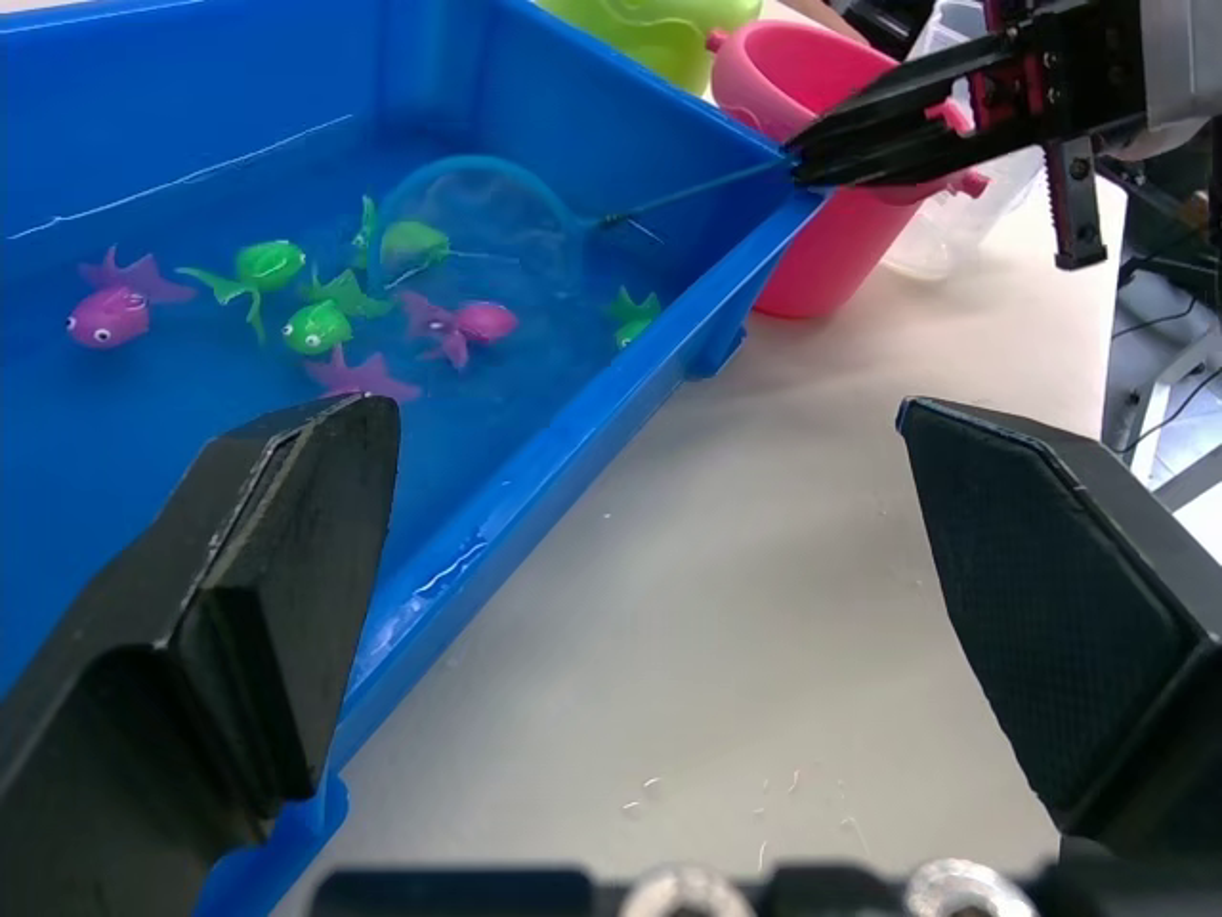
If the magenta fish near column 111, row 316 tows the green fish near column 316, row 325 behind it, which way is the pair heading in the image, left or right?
Left.
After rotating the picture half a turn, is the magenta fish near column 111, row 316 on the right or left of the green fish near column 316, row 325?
Right.
